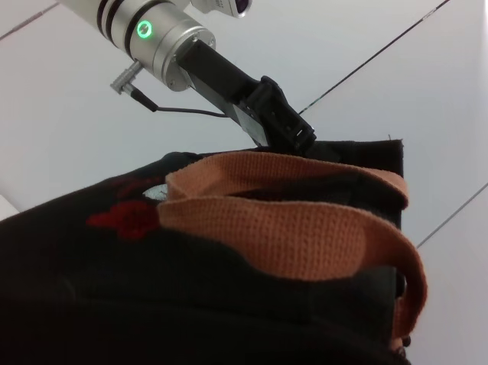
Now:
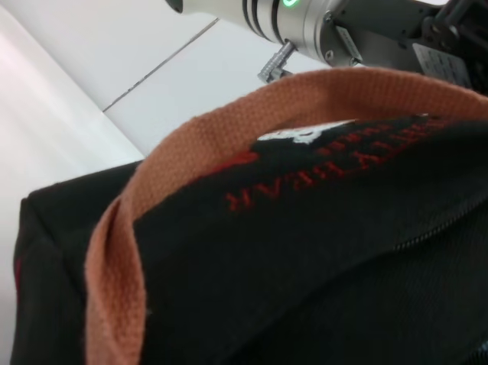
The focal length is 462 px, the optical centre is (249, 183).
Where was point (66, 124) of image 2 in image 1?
out of view
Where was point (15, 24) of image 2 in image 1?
out of view
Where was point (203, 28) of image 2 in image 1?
[26, 19]
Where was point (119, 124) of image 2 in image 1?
out of view
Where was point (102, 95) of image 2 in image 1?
out of view
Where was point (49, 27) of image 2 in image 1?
out of view
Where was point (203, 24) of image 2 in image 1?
[28, 15]
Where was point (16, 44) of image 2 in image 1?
out of view
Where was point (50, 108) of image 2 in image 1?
out of view
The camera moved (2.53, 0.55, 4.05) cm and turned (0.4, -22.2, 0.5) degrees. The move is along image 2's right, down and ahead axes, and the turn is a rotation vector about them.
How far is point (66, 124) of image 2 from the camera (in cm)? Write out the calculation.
Same point in image 1: out of view, so can't triangulate
Depth ≈ 54.9 cm
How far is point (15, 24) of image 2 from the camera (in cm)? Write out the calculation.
Same point in image 1: out of view, so can't triangulate
Depth ≈ 61.4 cm
